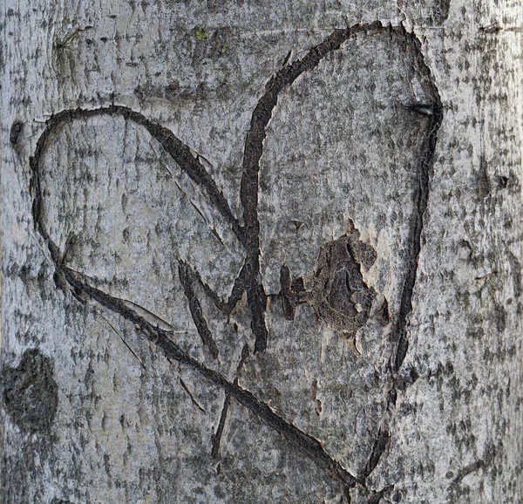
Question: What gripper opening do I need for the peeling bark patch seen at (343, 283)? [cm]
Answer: Roughly 3.1cm.

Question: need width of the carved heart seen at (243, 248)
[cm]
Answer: Best guess: 20.6cm.

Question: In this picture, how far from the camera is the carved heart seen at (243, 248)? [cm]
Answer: Roughly 55.1cm.

